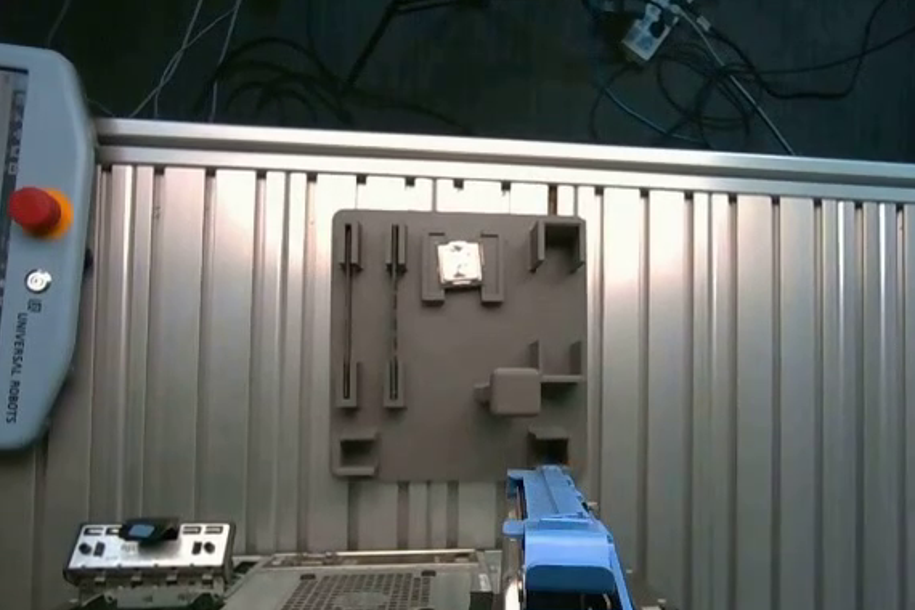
Determine whether the teach pendant or the ribbed metal table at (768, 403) is closer to the camera. The teach pendant.
check: width of the grey fixture plate < 280 millimetres? Answer yes or no. Yes.
